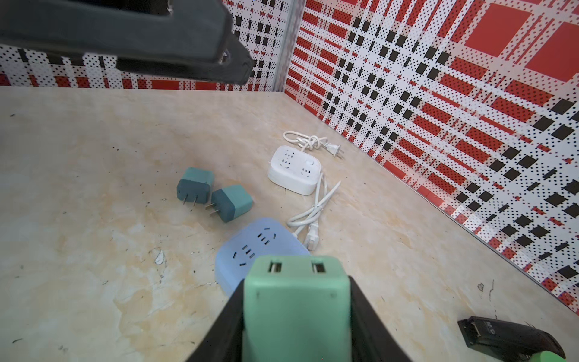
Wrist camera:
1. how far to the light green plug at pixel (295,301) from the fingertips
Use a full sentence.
Measured at the fingertips, my distance to the light green plug at pixel (295,301) is 1.0 inches.
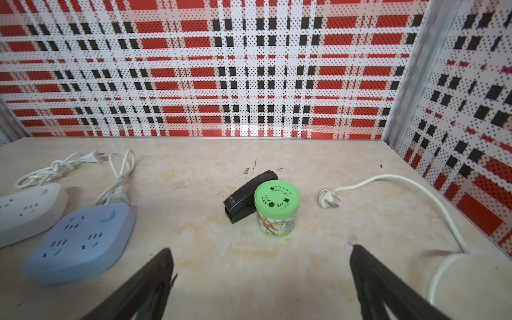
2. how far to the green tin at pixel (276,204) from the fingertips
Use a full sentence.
Measured at the fingertips, my distance to the green tin at pixel (276,204) is 6.6 inches.
